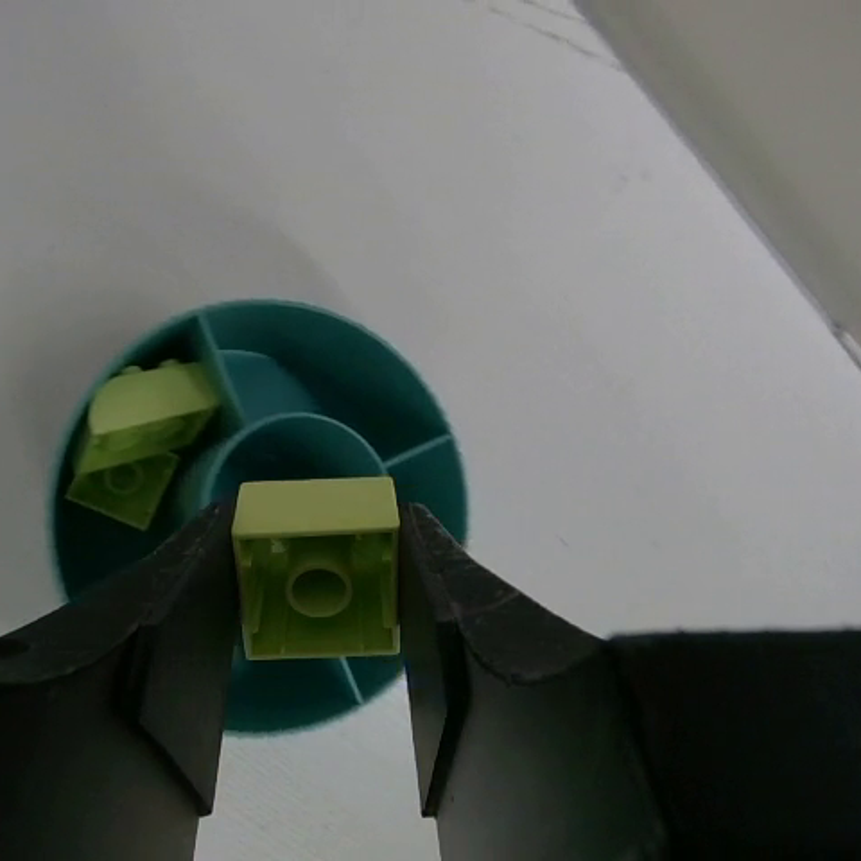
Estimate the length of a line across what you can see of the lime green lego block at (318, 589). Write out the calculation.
Real size ~ 3.4 cm
Endpoints: (314, 481), (321, 655)
Apparent size = sqrt((321 - 314)**2 + (655 - 481)**2) = 174 px
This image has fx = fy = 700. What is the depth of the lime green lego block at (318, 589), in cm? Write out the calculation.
Distance = focal length * real size / apparent size = 700 * 3.4 / 174 = 13.7 cm
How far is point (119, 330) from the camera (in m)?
0.316
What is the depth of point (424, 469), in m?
0.272
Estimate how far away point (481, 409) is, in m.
0.384
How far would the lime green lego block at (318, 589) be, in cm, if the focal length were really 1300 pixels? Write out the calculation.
Distance = focal length * real size / apparent size = 1300 * 3.4 / 174 = 25.4 cm
